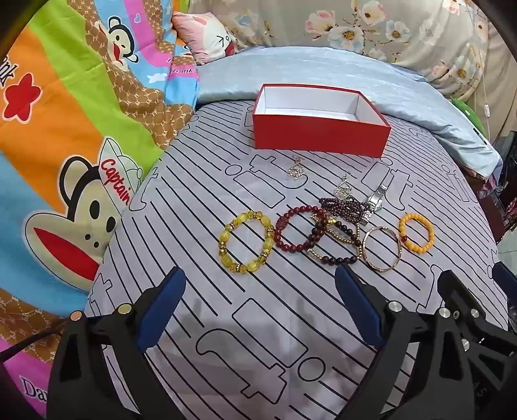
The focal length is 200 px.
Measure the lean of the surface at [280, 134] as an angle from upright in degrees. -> 1
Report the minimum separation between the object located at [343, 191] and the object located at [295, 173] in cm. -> 5.4
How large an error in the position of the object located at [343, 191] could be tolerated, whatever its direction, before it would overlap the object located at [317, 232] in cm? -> 4.8
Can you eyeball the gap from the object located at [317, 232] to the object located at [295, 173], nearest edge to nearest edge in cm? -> 6.2
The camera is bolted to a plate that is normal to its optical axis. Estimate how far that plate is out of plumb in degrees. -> 53
